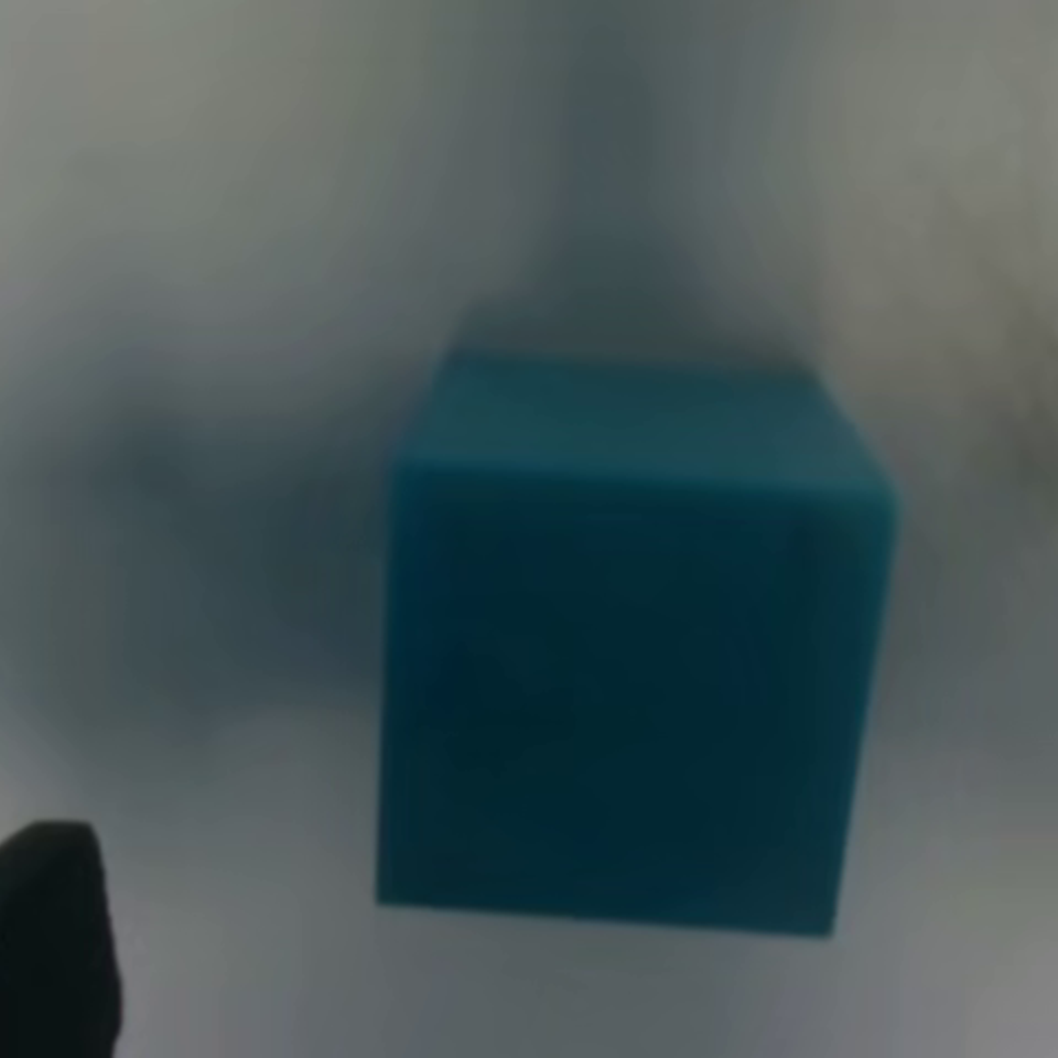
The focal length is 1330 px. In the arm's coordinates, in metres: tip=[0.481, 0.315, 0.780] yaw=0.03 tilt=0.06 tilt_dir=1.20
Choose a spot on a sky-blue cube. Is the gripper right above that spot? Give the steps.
Sky-blue cube: pixel (629, 638)
Going straight down, the gripper lands at: (622, 863)
Gap right in the picture ≈ 0.001 m
Gap up in the picture ≈ 0.026 m
Picture right, in the arm's axes = (cos(yaw), sin(yaw)) = (cos(0.03), sin(0.03)) = (1.000, 0.030)
Picture up, in the arm's axes = (-sin(yaw), cos(yaw)) = (-0.030, 1.000)
Move = gap right × picture right + gap up × picture up = 0.001 × (1.000, 0.030) + 0.026 × (-0.030, 1.000) = (0.000, 0.026) m
Target = tip + move = (0.481, 0.315) + (0.000, 0.026) = (0.481, 0.341) m
Length of the move = √(0.000² + 0.026²) = 0.026 m
Lined up (within 0.02 m)? 0.026 ≥ 0.02, so no
